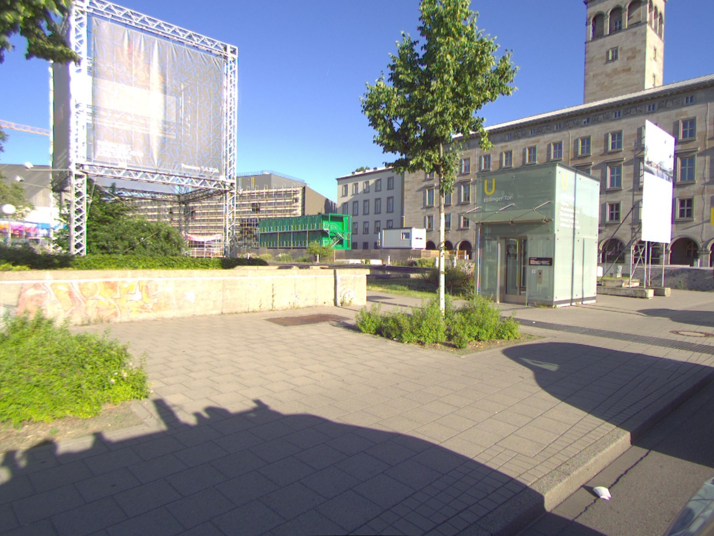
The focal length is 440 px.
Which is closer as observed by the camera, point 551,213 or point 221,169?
point 551,213

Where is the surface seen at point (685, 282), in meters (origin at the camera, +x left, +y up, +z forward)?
(-18.32, -0.78, 24.47)

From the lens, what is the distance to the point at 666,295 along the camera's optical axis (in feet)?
60.2

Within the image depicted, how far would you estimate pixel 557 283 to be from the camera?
43.2 feet

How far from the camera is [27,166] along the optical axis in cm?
1338

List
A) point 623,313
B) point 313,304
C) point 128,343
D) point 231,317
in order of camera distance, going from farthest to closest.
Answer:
point 623,313
point 313,304
point 231,317
point 128,343

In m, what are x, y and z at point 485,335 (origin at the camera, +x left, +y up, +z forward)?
(-2.19, -1.10, 7.53)

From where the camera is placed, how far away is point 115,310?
8.19m

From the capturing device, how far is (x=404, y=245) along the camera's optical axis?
63606 millimetres

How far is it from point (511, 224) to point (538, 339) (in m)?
7.19

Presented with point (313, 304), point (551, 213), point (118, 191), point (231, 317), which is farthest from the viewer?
point (118, 191)

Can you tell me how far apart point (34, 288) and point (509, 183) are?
41.7 feet

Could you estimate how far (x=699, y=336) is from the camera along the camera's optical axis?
27.5 ft

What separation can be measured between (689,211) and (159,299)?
5570cm

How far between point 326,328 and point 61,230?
1256 cm

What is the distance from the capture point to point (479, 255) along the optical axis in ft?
49.2

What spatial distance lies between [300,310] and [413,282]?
949 cm

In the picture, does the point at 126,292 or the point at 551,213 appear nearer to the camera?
the point at 126,292

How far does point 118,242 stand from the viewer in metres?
14.5

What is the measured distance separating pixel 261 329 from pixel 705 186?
54919 millimetres

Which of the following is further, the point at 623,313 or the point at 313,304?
the point at 623,313

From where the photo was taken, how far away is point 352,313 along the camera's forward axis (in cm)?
986

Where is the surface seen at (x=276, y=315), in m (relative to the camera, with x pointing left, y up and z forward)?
(1.71, -0.95, 9.37)
